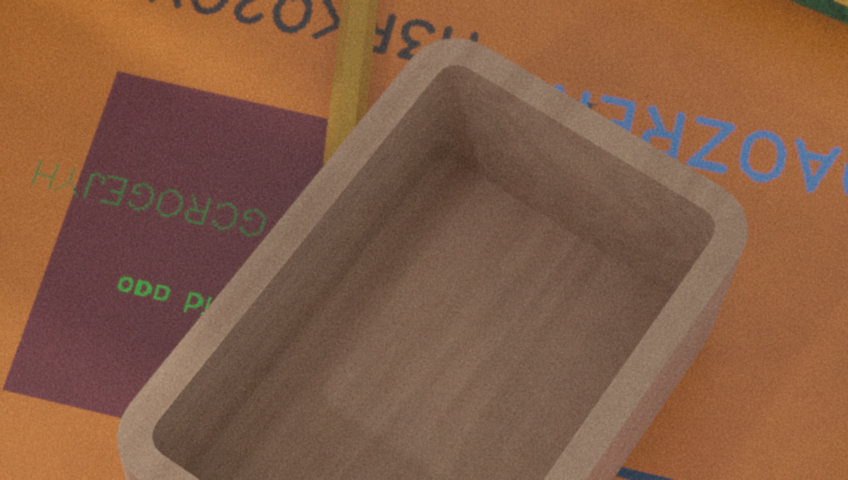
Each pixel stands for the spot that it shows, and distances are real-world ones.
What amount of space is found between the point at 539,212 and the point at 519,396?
4.6 centimetres

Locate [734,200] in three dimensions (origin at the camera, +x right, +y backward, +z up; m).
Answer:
(0.065, -0.427, 0.008)

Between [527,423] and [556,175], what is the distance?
2.16 inches

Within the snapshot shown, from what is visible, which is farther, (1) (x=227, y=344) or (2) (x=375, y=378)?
(2) (x=375, y=378)

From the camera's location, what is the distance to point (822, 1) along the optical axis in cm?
49.8

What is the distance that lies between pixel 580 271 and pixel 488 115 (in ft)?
0.142

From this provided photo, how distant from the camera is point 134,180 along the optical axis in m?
0.474

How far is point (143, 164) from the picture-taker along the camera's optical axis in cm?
47.6

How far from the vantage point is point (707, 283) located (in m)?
0.418

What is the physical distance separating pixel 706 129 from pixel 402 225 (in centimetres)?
7.8

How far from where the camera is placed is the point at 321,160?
479 millimetres

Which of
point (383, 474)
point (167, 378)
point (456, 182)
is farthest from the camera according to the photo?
point (456, 182)

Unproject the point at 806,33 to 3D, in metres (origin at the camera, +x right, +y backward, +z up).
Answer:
(0.093, -0.500, 0.050)

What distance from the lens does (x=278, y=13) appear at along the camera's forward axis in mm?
497

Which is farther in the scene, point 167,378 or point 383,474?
point 383,474

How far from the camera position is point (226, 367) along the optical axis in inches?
16.55

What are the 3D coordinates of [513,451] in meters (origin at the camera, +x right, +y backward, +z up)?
(0.019, -0.445, -0.046)

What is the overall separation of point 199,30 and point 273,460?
4.44 inches

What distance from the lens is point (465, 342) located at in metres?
0.456

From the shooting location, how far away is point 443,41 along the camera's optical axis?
0.442m

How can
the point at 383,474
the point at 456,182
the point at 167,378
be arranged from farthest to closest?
the point at 456,182 > the point at 383,474 > the point at 167,378

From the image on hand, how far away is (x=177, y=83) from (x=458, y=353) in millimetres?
96

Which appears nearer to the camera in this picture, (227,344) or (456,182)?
(227,344)
